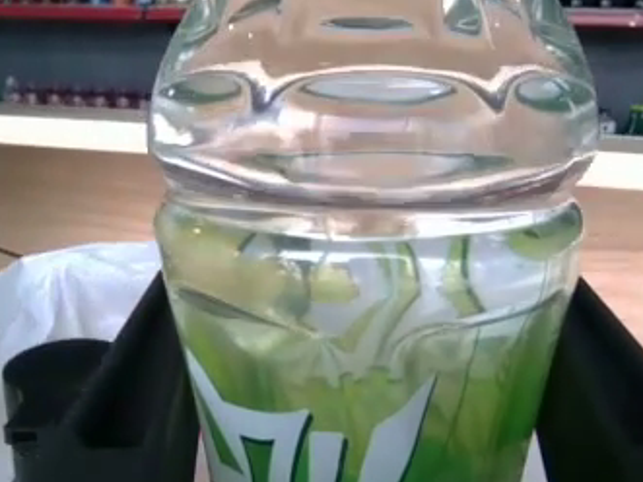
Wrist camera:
> What's the depth to the spot at pixel (117, 24)? (Unit: cm) Reply in plain English.
188.3 cm from the camera.
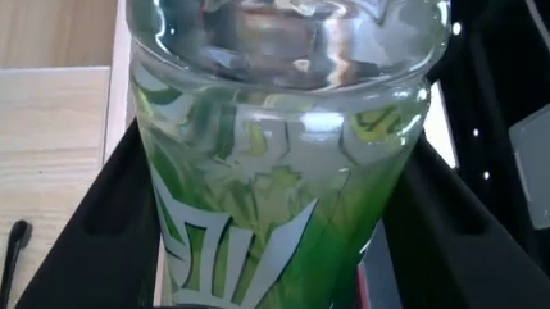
> What's the depth to the spot at pixel (19, 7)? (Unit: cm) Reply in plain English.
105.2 cm from the camera.
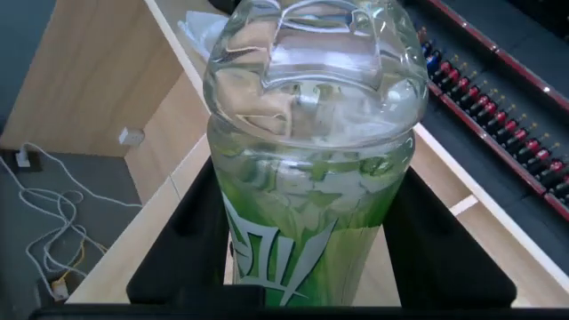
> What's the depth to the spot at pixel (179, 113)? (Unit: cm) Reply in plain English.
131.6 cm from the camera.
